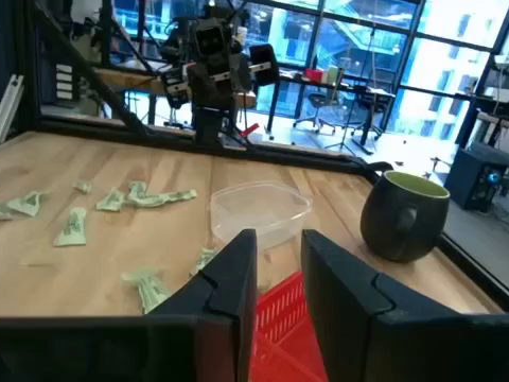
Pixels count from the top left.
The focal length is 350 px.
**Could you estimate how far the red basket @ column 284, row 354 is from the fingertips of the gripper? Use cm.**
15.2 centimetres.

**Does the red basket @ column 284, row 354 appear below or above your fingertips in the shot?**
Below.

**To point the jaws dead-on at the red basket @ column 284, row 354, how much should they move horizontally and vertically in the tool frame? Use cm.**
Right 1.0 centimetres, down 12.8 centimetres.

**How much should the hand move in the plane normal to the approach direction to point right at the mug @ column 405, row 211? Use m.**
Right 0.167 metres, down 0.111 metres.

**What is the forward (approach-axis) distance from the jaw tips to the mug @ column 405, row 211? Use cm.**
27.3 centimetres.

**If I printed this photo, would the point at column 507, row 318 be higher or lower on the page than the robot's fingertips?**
Lower.

